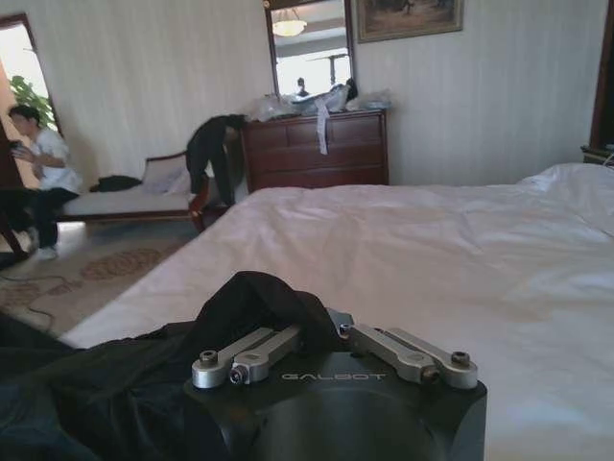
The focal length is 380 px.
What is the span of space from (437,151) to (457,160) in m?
0.183

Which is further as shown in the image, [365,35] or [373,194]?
[365,35]

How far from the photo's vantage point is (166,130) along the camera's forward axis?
3678 mm

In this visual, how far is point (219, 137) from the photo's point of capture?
2.741m

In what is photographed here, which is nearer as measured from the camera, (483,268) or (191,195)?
(483,268)

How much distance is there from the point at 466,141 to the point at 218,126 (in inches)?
80.25

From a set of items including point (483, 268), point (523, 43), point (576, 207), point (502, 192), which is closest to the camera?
point (483, 268)

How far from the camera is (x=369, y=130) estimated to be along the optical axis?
2.822 metres

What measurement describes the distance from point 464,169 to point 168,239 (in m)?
2.633

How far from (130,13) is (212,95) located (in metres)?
1.026

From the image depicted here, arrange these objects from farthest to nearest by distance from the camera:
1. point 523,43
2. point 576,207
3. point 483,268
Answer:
point 523,43 > point 576,207 > point 483,268

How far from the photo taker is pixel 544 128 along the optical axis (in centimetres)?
299.3

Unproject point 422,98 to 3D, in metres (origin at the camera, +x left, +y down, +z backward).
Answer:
(-0.997, -1.119, -3.110)

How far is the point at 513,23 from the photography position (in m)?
2.812

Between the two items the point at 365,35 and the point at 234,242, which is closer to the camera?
the point at 234,242

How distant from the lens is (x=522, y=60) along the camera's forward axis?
2.876 m

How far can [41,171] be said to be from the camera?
10.449 ft

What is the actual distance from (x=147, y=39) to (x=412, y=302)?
3.740 metres

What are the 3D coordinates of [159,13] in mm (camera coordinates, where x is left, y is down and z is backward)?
(1277, -1960, -3331)

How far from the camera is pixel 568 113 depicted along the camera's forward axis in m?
2.927

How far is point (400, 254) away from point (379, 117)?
215.6 centimetres

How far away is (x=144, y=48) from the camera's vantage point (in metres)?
3.460

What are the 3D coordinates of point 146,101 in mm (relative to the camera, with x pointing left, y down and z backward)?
(1516, -1278, -3626)
